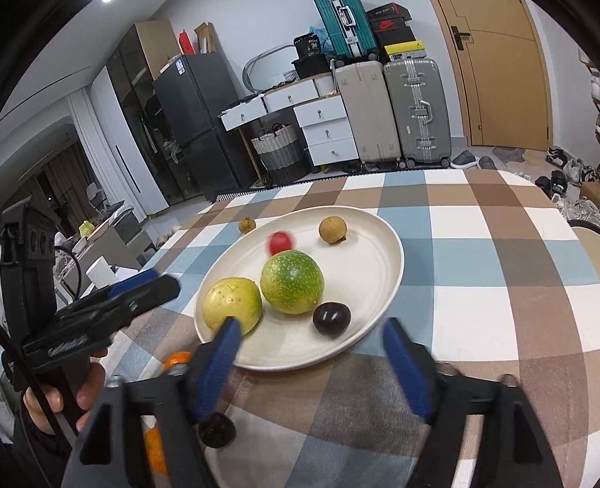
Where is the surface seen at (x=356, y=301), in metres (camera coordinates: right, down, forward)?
(0.045, 0.045, 0.180)

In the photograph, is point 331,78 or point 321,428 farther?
point 331,78

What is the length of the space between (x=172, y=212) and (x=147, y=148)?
89.2cm

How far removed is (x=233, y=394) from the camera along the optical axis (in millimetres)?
149

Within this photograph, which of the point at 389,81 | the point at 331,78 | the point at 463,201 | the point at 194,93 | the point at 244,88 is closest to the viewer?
the point at 463,201

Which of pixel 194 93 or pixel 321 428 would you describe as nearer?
pixel 321 428

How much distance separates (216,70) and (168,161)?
3.594 ft

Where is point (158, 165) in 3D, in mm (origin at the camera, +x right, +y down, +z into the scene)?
(-1632, -935, 2306)

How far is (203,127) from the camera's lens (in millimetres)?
1741

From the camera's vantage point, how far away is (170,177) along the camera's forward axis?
2.377 meters

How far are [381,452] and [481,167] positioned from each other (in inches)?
61.55

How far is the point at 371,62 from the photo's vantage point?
1096 millimetres

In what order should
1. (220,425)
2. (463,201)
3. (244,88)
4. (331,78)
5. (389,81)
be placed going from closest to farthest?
(220,425) < (463,201) < (389,81) < (331,78) < (244,88)

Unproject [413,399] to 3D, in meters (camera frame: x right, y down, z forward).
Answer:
(0.041, 0.055, 0.065)

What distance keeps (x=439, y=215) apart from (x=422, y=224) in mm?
28

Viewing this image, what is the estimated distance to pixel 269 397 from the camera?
14.0cm

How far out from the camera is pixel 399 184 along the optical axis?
0.320 m

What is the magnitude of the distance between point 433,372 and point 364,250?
0.164 meters

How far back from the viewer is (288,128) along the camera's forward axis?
5.374ft

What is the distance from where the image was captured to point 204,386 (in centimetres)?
6.7

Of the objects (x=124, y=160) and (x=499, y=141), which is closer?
(x=499, y=141)

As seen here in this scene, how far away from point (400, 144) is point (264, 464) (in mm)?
1651

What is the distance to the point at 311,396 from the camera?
132 millimetres
